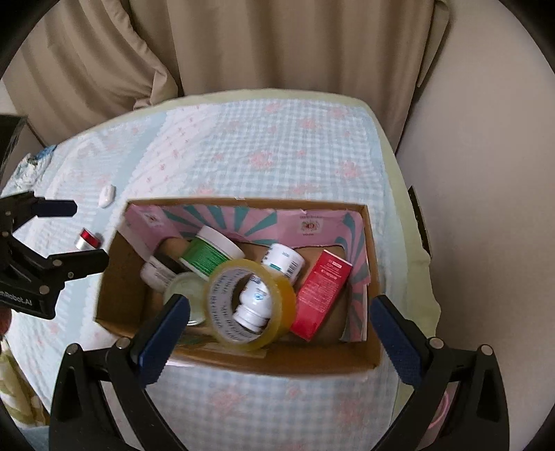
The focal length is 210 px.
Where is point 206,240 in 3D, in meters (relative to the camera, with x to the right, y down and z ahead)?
(-0.086, 0.008, 0.246)

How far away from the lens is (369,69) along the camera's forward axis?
46.3 cm

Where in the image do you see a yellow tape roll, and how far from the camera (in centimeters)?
[251,305], 22.8 centimeters

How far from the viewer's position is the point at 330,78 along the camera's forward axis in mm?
552

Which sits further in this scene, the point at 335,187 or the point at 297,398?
the point at 335,187

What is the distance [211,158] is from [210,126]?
12.2cm

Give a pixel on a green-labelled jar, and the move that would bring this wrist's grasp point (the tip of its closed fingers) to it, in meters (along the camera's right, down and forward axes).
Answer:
[207, 255], offset (-0.084, -0.012, 0.110)

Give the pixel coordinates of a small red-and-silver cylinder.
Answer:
(88, 239)

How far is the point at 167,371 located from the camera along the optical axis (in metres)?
0.219

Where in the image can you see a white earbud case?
(106,194)

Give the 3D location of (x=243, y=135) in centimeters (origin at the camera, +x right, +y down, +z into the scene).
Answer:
(-7.5, -21.3, 42.1)

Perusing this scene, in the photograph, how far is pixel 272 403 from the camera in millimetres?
200

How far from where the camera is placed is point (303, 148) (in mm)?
393

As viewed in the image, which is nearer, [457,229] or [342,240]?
[342,240]

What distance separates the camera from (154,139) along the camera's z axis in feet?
1.481

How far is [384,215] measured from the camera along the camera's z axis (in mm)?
318

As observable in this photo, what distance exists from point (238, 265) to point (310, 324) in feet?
0.337

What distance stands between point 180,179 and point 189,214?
6.67 inches

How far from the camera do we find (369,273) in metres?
0.187

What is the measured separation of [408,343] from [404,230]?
30.4cm

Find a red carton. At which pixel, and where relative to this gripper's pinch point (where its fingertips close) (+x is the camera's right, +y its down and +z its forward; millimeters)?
(320, 295), offset (47, 33, 103)

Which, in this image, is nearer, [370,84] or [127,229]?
[127,229]

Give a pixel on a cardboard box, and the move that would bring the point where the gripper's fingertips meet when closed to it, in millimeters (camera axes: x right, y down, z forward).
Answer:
[277,361], offset (-2, 78, 38)
